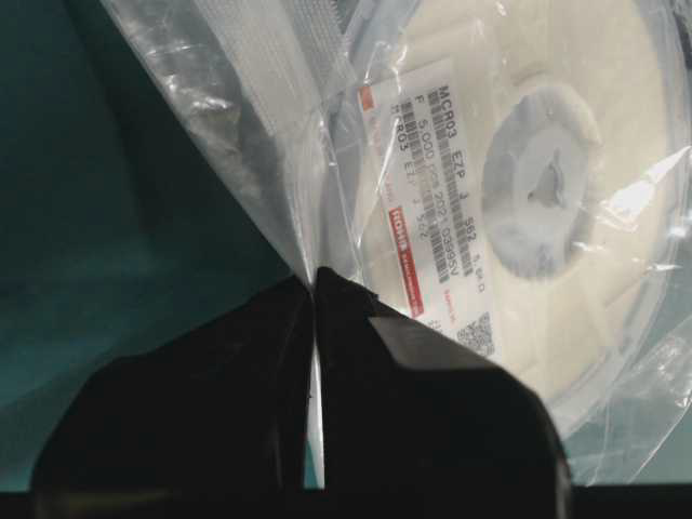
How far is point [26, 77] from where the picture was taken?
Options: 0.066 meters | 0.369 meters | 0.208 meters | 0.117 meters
0.117 meters

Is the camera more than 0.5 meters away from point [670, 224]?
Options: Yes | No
No

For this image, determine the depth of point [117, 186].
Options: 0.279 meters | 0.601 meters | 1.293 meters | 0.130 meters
0.130 meters

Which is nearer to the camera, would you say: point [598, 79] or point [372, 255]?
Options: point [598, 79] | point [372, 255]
point [372, 255]

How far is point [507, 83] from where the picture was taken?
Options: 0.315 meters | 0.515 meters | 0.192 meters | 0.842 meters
0.192 meters

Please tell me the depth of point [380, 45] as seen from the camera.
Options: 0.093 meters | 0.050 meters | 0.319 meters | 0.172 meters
0.172 meters

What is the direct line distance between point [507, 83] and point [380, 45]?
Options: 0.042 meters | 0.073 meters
0.042 meters

